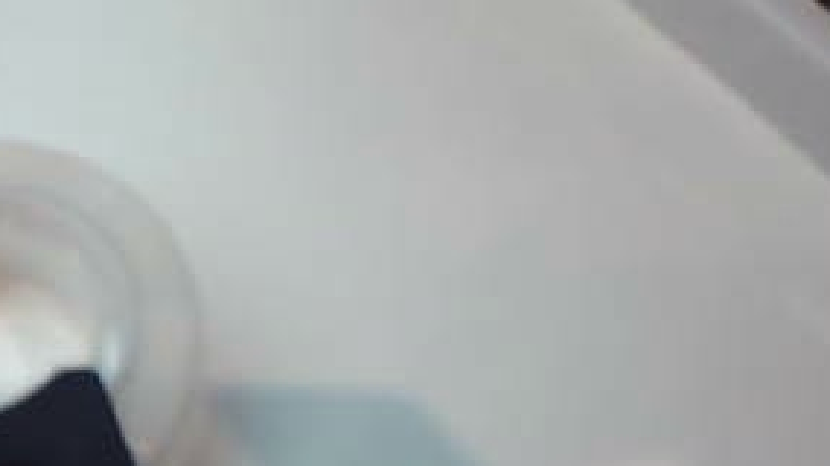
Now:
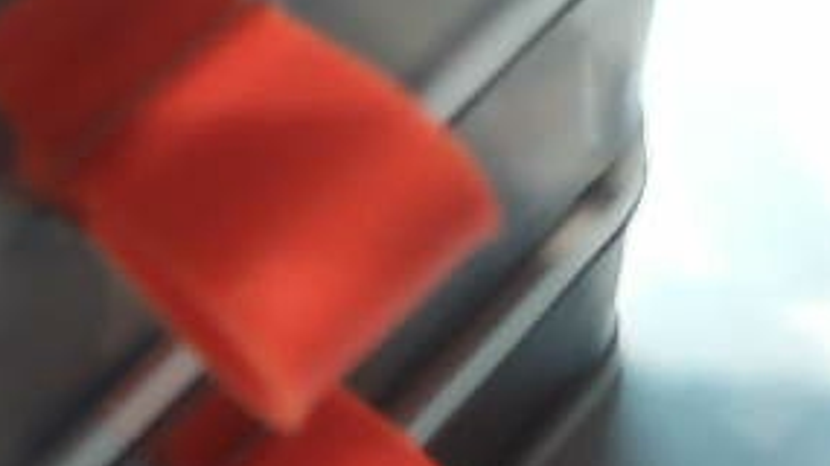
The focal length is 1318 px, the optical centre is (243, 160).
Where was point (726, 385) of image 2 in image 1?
out of view
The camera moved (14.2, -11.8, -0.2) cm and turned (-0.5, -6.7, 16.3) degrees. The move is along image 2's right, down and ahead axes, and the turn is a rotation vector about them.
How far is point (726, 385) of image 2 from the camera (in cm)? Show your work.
Match in image 1: out of view, so can't triangulate
Depth by eye ≈ 18.4 cm
